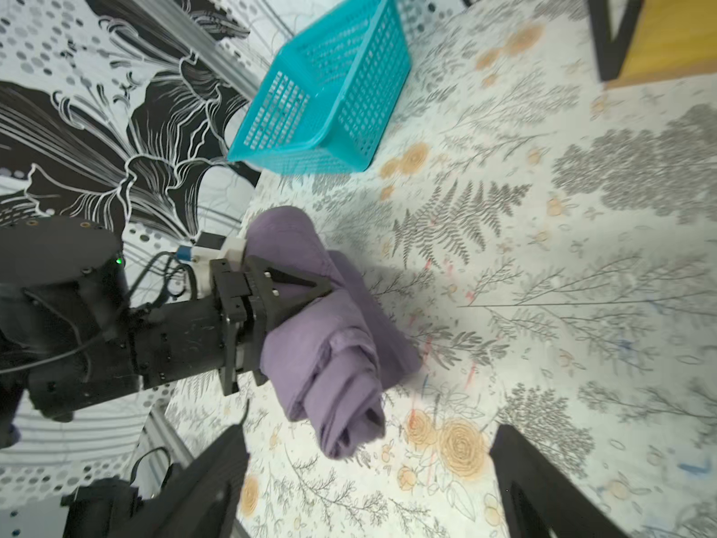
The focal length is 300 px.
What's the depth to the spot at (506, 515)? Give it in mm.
approximately 85 mm
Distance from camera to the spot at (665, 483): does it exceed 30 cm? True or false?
false
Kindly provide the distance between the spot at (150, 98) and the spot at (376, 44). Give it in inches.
approximately 20.7 in
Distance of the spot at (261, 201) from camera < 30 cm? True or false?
false
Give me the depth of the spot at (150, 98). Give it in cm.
approximately 64.9 cm
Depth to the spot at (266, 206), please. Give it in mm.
approximately 662 mm
